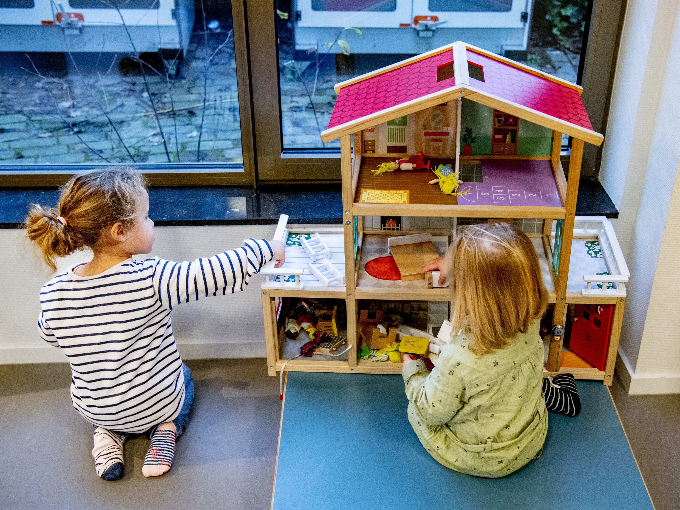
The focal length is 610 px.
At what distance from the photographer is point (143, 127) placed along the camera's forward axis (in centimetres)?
199

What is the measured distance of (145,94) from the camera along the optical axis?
76.3 inches

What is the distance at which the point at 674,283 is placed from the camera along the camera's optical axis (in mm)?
1597

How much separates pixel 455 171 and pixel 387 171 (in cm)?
17

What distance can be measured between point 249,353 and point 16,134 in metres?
1.06

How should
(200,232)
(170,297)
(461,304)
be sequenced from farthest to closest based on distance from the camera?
(200,232) → (170,297) → (461,304)

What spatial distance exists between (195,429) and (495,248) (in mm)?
1040

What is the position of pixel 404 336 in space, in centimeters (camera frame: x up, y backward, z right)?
(-22, -162, 17)

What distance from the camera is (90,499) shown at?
4.96 ft

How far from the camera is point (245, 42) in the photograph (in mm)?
1767

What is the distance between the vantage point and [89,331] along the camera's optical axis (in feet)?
4.74

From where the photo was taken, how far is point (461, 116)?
148 centimetres

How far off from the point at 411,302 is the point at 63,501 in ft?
3.42

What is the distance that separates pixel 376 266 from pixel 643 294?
2.44ft

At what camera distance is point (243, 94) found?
1848mm

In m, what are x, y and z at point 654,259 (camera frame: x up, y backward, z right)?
(-0.01, -1.59, 0.82)

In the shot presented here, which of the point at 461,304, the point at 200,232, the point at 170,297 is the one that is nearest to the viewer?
the point at 461,304

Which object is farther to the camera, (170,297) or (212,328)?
(212,328)

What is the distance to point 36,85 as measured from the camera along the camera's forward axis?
6.39 feet

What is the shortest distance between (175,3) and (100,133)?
50cm

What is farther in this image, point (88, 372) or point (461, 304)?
point (88, 372)

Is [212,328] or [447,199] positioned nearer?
[447,199]

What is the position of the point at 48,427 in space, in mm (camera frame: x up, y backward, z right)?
(-497, -1753, -840)
